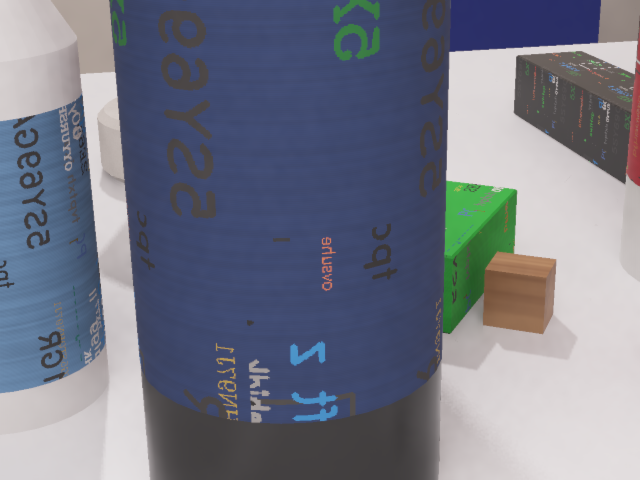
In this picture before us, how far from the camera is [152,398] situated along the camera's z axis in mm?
309

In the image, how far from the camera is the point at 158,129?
0.27m

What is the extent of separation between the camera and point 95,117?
2.410ft

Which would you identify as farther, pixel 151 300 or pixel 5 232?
pixel 5 232

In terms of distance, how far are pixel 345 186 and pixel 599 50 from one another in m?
0.69

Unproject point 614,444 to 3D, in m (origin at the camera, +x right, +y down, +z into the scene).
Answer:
(0.092, 0.064, 0.349)

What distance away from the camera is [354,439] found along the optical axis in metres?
0.29

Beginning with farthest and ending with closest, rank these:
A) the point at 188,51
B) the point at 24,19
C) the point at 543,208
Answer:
the point at 543,208 > the point at 24,19 > the point at 188,51

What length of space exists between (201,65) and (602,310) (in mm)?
241

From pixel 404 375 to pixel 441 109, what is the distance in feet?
0.23

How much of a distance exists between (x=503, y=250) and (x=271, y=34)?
248mm

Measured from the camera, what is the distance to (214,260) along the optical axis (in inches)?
10.76

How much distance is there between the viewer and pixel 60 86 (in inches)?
13.37

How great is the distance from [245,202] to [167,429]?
0.08 metres

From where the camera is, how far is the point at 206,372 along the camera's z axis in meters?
0.29

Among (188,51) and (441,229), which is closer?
(188,51)

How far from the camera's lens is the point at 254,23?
0.25 m

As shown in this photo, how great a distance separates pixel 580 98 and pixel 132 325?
1.023 feet

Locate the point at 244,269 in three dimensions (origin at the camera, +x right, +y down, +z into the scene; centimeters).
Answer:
(-1.8, 0.7, 27.2)

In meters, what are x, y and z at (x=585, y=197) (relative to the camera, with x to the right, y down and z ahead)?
(0.135, -0.022, 0.568)

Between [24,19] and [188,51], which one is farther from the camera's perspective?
[24,19]

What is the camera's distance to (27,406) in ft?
1.18

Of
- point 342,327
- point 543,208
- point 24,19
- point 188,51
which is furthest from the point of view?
point 543,208
